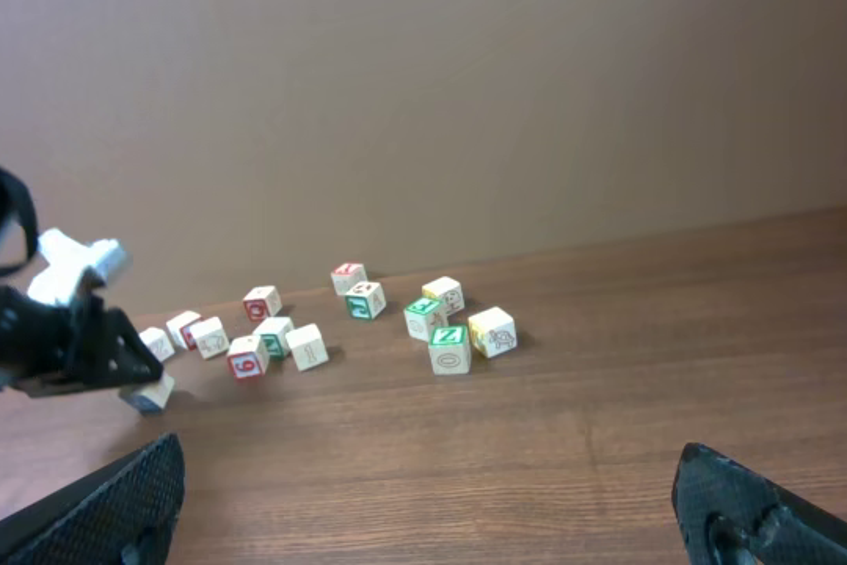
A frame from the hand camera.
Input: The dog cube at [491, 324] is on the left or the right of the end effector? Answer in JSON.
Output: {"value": "right"}
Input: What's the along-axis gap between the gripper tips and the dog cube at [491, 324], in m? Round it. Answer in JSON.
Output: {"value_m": 0.31}
